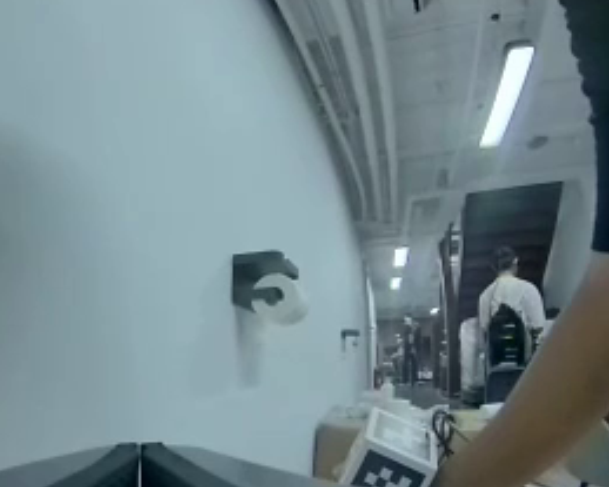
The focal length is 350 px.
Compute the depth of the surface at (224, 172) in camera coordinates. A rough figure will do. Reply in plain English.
Estimated at 0.7 m.
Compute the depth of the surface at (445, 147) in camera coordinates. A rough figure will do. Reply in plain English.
Estimated at 3.7 m.
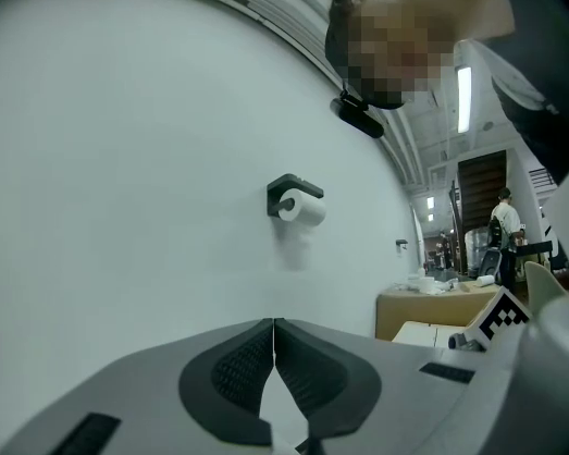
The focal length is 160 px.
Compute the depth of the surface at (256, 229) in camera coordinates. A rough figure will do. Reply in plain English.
Estimated at 0.4 m.
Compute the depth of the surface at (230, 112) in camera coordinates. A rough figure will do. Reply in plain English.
Estimated at 0.5 m.
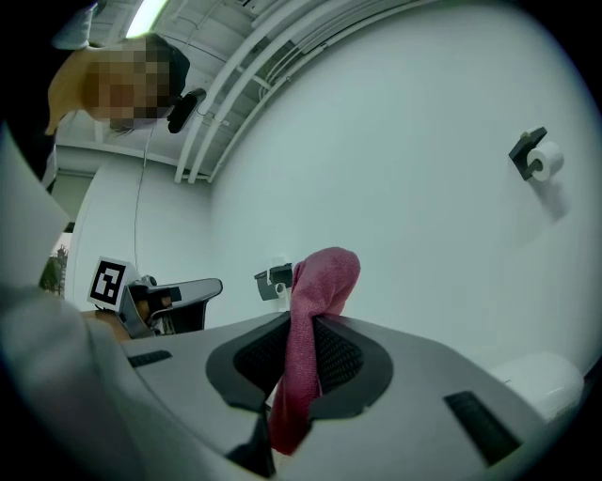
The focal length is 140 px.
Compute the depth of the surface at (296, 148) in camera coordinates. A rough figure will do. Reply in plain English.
Estimated at 0.7 m.
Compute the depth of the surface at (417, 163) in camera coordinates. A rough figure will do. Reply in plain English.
Estimated at 0.4 m.
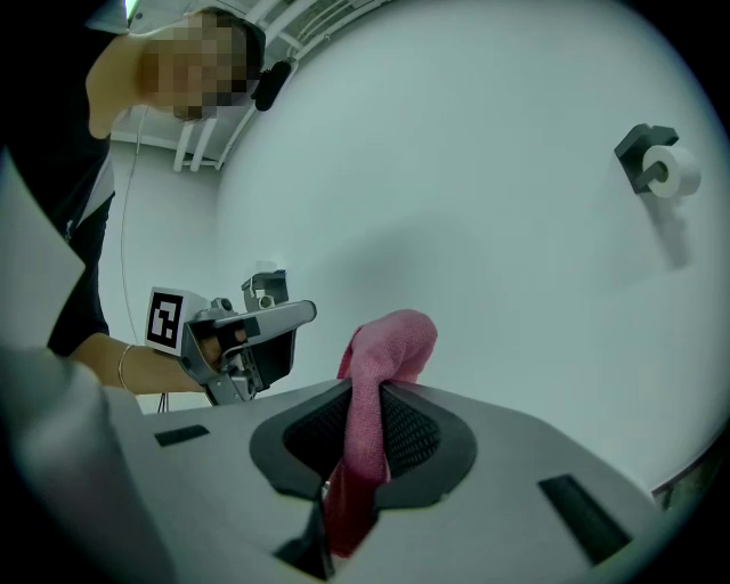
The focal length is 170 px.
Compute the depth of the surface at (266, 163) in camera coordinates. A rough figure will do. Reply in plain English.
Estimated at 0.7 m.
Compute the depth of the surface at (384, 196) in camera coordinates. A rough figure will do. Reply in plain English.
Estimated at 0.4 m.
